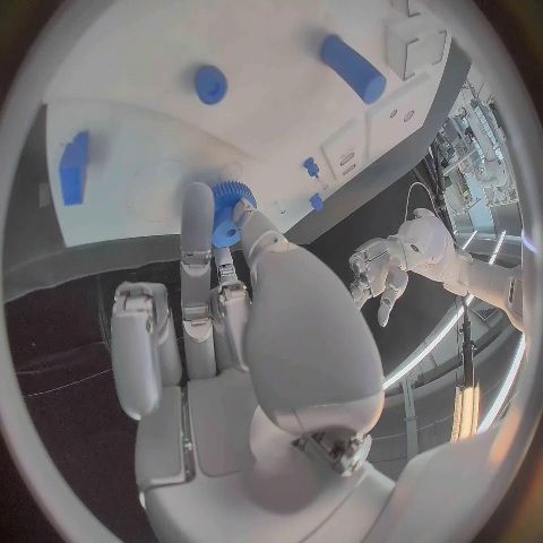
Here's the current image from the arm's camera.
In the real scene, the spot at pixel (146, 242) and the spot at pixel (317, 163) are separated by 227 mm, point to point.
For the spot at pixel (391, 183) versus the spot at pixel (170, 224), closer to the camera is the spot at pixel (170, 224).
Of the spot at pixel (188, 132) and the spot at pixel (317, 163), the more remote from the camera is the spot at pixel (317, 163).
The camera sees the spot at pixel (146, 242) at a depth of 144 mm.
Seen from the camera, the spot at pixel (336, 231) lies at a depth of 714 mm.
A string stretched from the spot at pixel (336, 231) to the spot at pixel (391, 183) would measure 328 mm.
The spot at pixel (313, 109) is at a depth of 98 mm.
